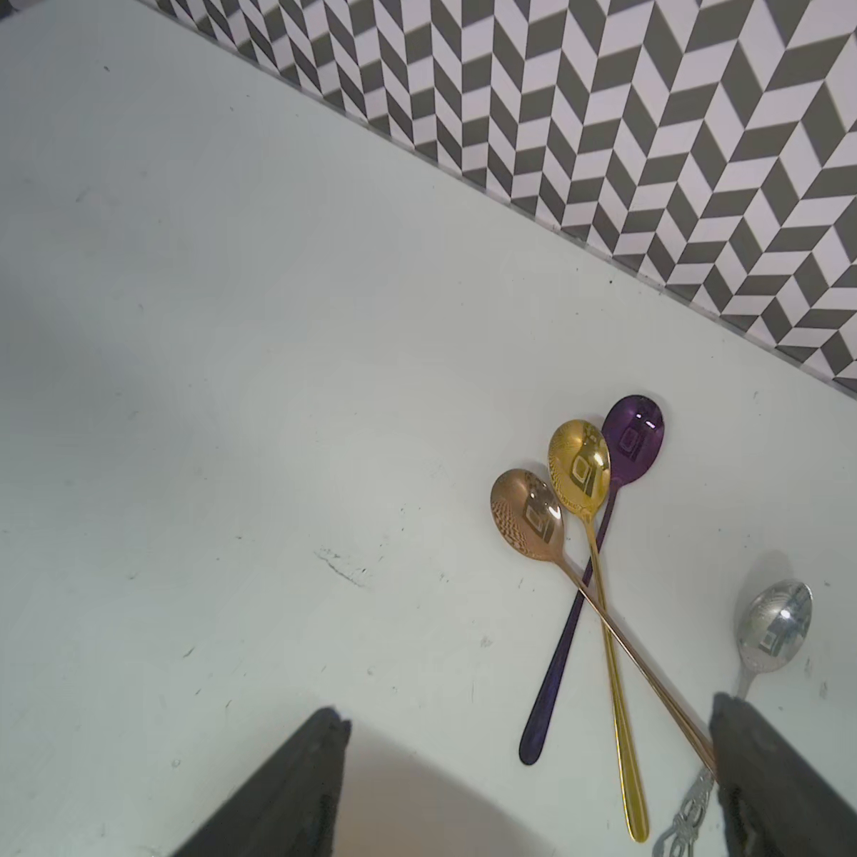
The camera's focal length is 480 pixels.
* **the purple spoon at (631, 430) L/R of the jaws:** Right.
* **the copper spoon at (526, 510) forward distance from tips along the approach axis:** 18.8 cm.
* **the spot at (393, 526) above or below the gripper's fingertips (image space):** Above.
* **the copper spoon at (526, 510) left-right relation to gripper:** Right.
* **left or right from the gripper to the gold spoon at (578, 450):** Right.
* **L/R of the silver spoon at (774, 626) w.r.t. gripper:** Right.
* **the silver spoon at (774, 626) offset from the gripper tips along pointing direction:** 15.3 cm.
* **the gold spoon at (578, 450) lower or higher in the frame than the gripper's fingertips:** Higher.
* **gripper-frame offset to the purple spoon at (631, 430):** Right by 9.2 cm, down by 5.2 cm, forward by 24.0 cm.
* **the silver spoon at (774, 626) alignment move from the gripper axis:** Right by 16.4 cm, down by 13.2 cm.
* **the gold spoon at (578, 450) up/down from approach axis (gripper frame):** Down by 5.5 cm.
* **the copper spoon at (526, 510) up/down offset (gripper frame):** Down by 7.9 cm.
